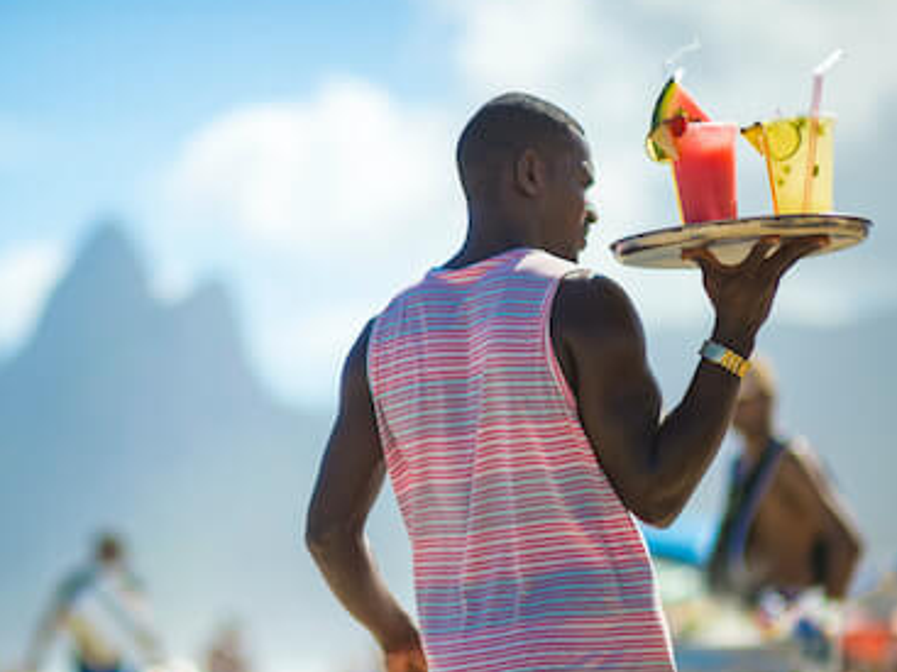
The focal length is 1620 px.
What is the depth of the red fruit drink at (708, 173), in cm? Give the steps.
Endpoints: (704, 122), (704, 223)
True size ≈ 16.7 cm
Size in the image = 223 - 122 = 101 px
Distance = focal length · true size / size in the image = 1620 · 16.7 / 101 = 267.9 cm
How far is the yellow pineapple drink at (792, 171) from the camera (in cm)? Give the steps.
Endpoints: (786, 116), (786, 215)
True size ≈ 16.4 cm
Size in the image = 215 - 116 = 99 px
Distance = focal length · true size / size in the image = 1620 · 16.4 / 99 = 268.4 cm
